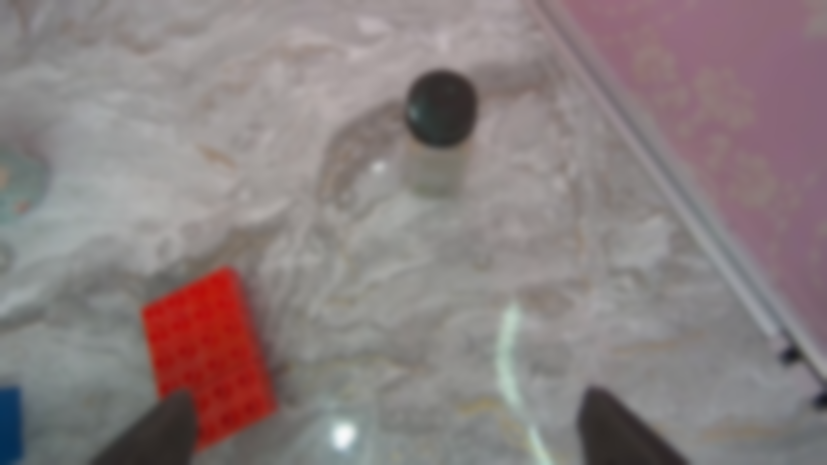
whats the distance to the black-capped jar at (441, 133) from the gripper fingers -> 15.8 cm
